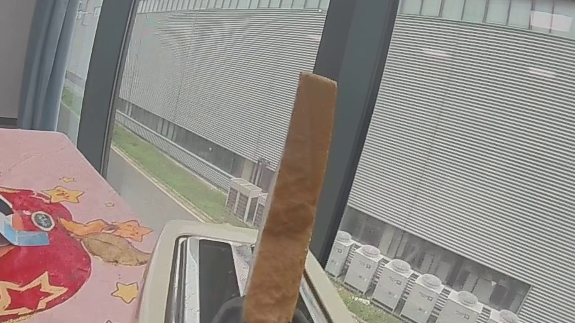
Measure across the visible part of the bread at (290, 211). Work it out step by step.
True size ~ 1.3 cm
Endpoints: (267, 206), (315, 217)
Size in the image = sqrt((315 - 267)**2 + (217 - 206)**2) = 49 px
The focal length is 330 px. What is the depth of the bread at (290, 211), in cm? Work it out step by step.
Distance from the camera = focal length * true size / size in the image = 330 * 1.3 / 49 = 8.8 cm
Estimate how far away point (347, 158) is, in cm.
70.2
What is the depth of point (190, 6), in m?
1.226
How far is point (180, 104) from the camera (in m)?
1.209
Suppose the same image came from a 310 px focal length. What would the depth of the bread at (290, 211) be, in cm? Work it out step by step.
Distance from the camera = focal length * true size / size in the image = 310 * 1.3 / 49 = 8.2 cm
